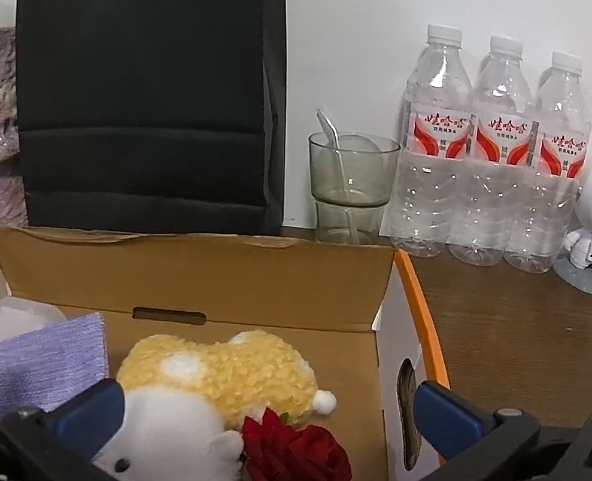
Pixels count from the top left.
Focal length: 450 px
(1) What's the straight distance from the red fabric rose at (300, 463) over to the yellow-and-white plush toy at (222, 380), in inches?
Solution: 2 in
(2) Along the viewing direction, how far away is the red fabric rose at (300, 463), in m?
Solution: 0.16 m
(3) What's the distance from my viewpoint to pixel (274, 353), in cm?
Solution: 22 cm
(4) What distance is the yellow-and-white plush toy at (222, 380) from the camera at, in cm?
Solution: 19 cm
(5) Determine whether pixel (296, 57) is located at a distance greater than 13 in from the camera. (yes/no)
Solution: yes
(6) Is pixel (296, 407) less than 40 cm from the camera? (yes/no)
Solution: yes
